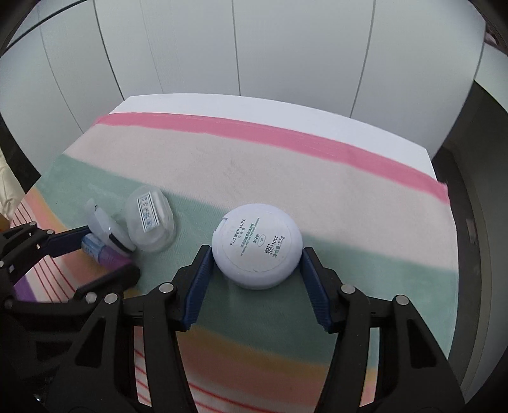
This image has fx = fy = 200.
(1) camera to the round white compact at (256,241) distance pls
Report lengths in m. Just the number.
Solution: 0.105
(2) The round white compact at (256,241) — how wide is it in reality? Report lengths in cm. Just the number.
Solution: 5.0
